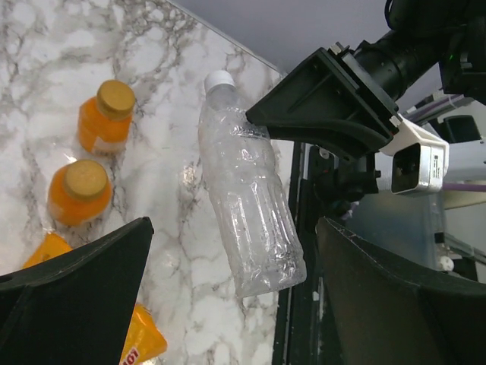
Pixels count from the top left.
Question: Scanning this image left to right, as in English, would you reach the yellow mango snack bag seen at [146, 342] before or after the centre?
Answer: before

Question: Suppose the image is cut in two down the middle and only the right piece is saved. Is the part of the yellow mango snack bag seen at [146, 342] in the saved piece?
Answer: no

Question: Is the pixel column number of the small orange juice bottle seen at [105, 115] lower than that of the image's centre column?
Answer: yes

